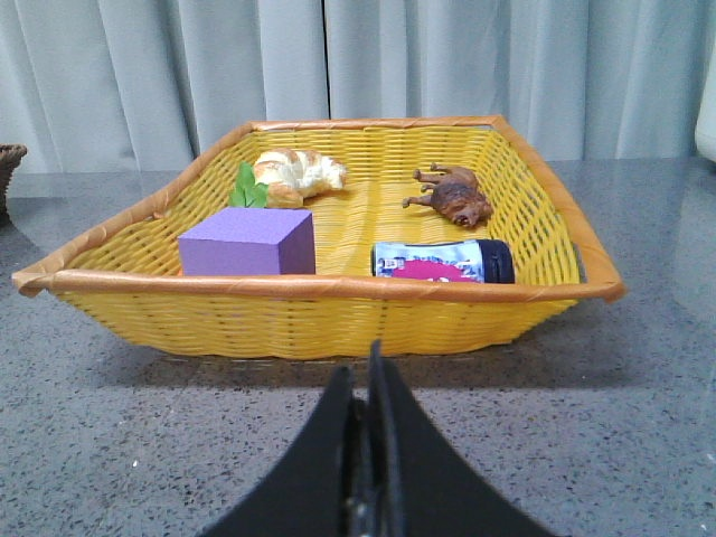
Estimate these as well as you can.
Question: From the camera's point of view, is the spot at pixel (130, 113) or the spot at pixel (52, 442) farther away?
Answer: The spot at pixel (130, 113)

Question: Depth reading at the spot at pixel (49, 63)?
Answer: Approx. 0.743 meters

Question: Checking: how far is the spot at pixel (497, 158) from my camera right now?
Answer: Approx. 0.525 meters

